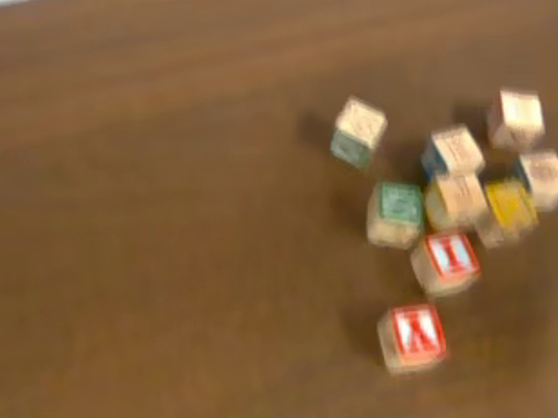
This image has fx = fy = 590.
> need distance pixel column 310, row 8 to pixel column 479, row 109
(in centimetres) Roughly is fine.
My estimate is 18 cm.
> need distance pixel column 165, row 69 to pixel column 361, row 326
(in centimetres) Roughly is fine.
My estimate is 26 cm.
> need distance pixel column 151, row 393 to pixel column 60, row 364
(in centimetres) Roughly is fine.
My estimate is 6 cm.
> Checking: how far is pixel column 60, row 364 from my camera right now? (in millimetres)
Its depth is about 357 mm.
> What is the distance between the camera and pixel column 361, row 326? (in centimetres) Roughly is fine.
Estimated at 39 cm.
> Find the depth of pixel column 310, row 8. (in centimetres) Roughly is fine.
Approximately 54 cm.
